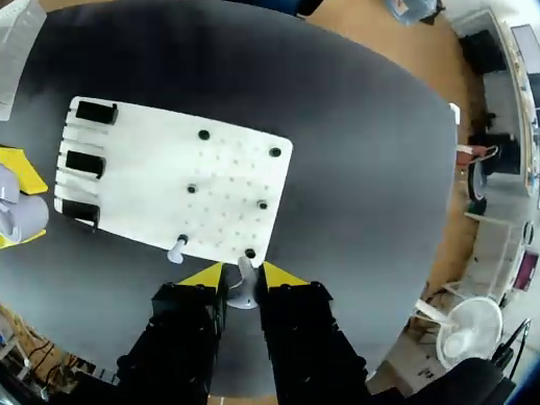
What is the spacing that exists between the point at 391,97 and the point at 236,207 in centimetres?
28.5

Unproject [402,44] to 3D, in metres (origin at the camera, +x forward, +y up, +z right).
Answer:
(1.093, 1.124, 1.027)

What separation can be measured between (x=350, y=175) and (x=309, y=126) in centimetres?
8.6

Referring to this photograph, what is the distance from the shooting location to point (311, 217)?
10.91 inches

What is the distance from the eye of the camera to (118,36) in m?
0.179

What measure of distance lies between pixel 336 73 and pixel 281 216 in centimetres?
20.6

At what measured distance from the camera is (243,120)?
0.786 ft

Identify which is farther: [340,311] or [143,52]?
[340,311]

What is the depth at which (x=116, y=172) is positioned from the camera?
0.689ft

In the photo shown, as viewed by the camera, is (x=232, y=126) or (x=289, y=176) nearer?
(x=232, y=126)

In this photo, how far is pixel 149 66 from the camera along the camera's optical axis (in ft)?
0.662

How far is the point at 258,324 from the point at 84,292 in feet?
0.887

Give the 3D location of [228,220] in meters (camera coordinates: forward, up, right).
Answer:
(0.249, -0.021, -0.047)

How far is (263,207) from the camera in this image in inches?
9.67

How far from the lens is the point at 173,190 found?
23.0 centimetres

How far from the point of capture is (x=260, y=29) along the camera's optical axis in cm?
22.3
